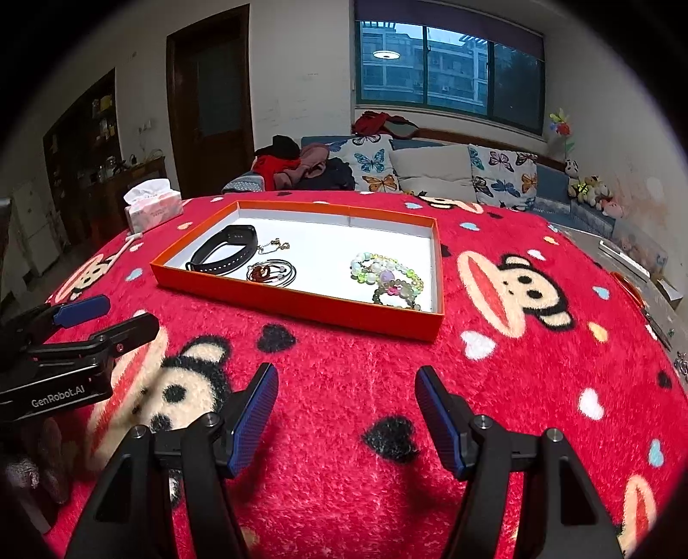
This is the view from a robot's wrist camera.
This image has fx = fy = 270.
1. Camera-to-spot at (x=221, y=300) range? I need it in centimetres.
23.5 centimetres
2. Which one is more distant from the lens: the red charm at (x=258, y=273) or the pink tissue box at (x=152, y=206)?
the pink tissue box
3. Is the spot at (x=459, y=332) nearer to the point the photo was taken from than the spot at (x=452, y=211)?
yes
4. How far from the camera would you say the orange tray at (x=301, y=303) is? I need it in centimetres.
20.7 centimetres
5. how far apart the red charm at (x=258, y=273) and the pink tissue box at (x=152, y=206)
I need it in centimetres.
35.9 centimetres
6. Please report the distance between the lens and the spot at (x=204, y=396). I need it in centimetres.
15.5 centimetres
